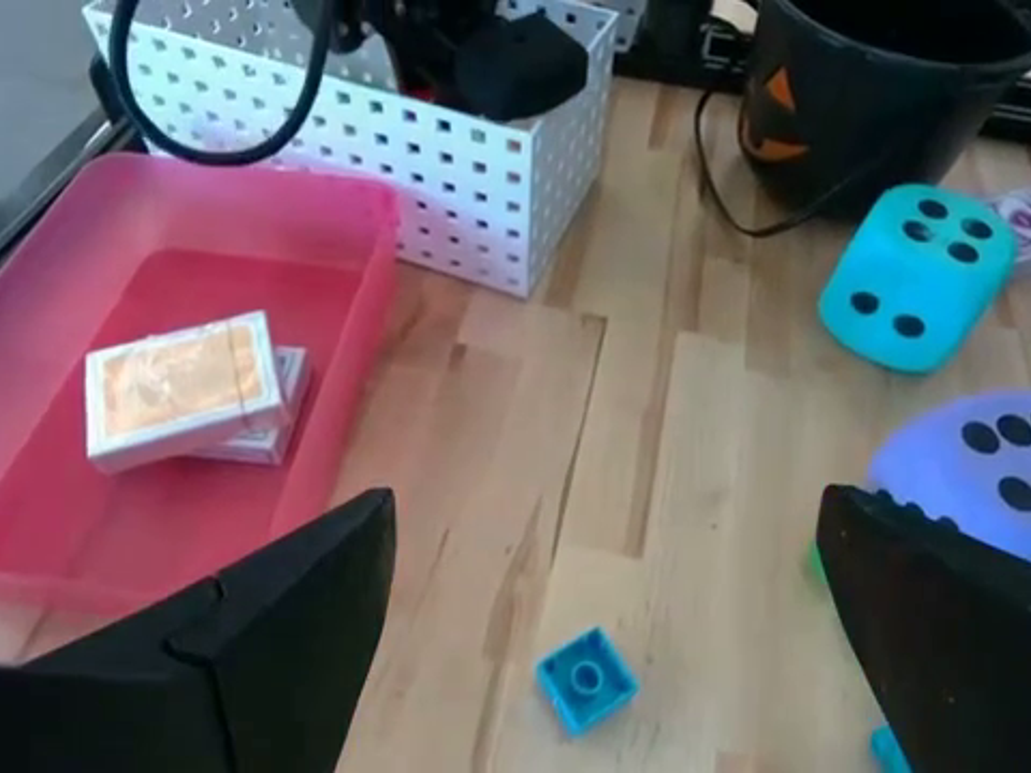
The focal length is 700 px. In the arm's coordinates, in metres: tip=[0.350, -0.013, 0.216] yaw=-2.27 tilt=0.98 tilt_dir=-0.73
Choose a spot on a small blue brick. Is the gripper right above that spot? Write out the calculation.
Small blue brick: at (585, 677)
Where the gripper would land: (548, 755)
Error right in the image ≈ 0.015 m
Error up in the image ≈ 0.028 m
Image right, in the arm's axes = (cos(yaw), sin(yaw)) = (cos(-2.27), sin(-2.27)) = (-0.644, -0.765)
Image up, in the arm's axes = (-sin(yaw), cos(yaw)) = (0.765, -0.644)
Move = error right × image right + error up × image up = 0.015 × (-0.644, -0.765) + 0.028 × (0.765, -0.644) = (0.012, -0.030) m
Goal = tip + move = (0.350, -0.013) + (0.012, -0.030) = (0.362, -0.043) m
Distance to move = √(0.012² + (-0.030)²) = 0.032 m
Lined up (within 0.02 m)? 0.032 ≥ 0.02, so no
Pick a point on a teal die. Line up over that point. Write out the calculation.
Teal die: at (920, 275)
Where the gripper would land: (548, 755)
Error right in the image ≈ 0.198 m
Error up in the image ≈ 0.226 m
Image right, in the arm's axes = (cos(yaw), sin(yaw)) = (cos(-2.27), sin(-2.27)) = (-0.644, -0.765)
Image up, in the arm's axes = (-sin(yaw), cos(yaw)) = (0.765, -0.644)
Move = error right × image right + error up × image up = 0.198 × (-0.644, -0.765) + 0.226 × (0.765, -0.644) = (0.045, -0.297) m
Goal = tip + move = (0.350, -0.013) + (0.045, -0.297) = (0.395, -0.310) m
Distance to move = √(0.045² + (-0.297)²) = 0.300 m
Already lined up (within 0.02 m)? 0.300 ≥ 0.02, so no
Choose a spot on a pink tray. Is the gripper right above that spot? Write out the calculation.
Pink tray: at (170, 245)
Where the gripper would land: (548, 755)
Error right in the image ≈ -0.251 m
Error up in the image ≈ 0.295 m
Image right, in the arm's axes = (cos(yaw), sin(yaw)) = (cos(-2.27), sin(-2.27)) = (-0.644, -0.765)
Image up, in the arm's axes = (-sin(yaw), cos(yaw)) = (0.765, -0.644)
Move = error right × image right + error up × image up = -0.251 × (-0.644, -0.765) + 0.295 × (0.765, -0.644) = (0.387, 0.002) m
Goal = tip + move = (0.350, -0.013) + (0.387, 0.002) = (0.737, -0.011) m
Distance to move = √(0.387² + 0.002²) = 0.387 m
Lined up (within 0.02 m)? 0.387 ≥ 0.02, so no
